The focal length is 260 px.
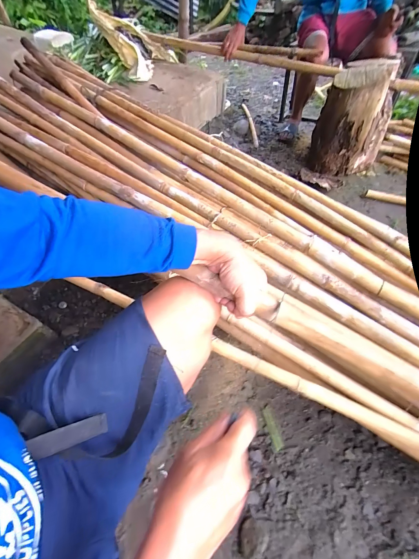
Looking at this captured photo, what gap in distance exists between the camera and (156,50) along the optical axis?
1.557m

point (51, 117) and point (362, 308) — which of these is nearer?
point (362, 308)

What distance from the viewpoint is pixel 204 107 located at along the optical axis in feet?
4.648

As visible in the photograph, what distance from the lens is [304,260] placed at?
2.034 ft

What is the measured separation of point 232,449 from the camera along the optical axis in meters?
0.267

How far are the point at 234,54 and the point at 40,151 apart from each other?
1.180m

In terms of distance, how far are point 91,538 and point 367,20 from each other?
2.052m

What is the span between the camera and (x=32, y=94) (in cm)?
95.6

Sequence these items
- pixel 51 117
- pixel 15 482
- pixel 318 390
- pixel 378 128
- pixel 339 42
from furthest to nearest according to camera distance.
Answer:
1. pixel 339 42
2. pixel 378 128
3. pixel 51 117
4. pixel 318 390
5. pixel 15 482

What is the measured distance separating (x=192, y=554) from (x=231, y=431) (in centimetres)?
10.1

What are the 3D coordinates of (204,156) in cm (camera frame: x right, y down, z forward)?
(-1.8, -39.0, 79.9)

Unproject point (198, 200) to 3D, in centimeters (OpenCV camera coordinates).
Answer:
(-3.2, -22.3, 71.1)

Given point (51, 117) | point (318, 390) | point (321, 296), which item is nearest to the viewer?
point (318, 390)

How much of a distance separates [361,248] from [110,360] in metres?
0.656

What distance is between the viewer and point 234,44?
1293 millimetres

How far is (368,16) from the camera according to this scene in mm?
1225

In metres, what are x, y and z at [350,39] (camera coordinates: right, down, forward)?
(0.731, -1.242, 1.297)

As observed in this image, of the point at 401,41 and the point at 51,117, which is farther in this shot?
the point at 401,41

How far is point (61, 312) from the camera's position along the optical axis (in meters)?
0.866

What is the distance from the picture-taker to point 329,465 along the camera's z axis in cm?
61.0

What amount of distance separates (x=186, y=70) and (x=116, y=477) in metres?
1.900

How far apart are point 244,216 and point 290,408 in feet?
1.725

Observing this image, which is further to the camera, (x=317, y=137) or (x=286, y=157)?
(x=286, y=157)
